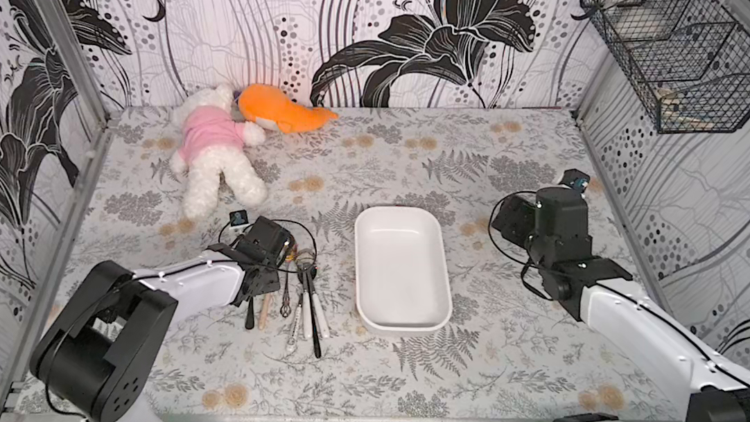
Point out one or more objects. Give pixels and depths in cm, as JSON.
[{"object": "black spoon", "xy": [311, 323], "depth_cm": 90.0}, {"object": "white rectangular storage box", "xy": [401, 281], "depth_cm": 94.4}, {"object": "orange plush toy", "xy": [265, 103], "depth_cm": 116.9}, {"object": "white plush bear pink shirt", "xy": [212, 145], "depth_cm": 104.9}]
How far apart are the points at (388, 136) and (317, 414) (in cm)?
62.4
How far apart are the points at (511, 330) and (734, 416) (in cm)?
49.1
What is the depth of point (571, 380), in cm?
84.0
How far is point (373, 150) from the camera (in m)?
1.170
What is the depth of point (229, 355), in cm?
87.3
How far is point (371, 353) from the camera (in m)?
0.878
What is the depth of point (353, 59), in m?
1.163
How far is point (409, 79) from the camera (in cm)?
120.6
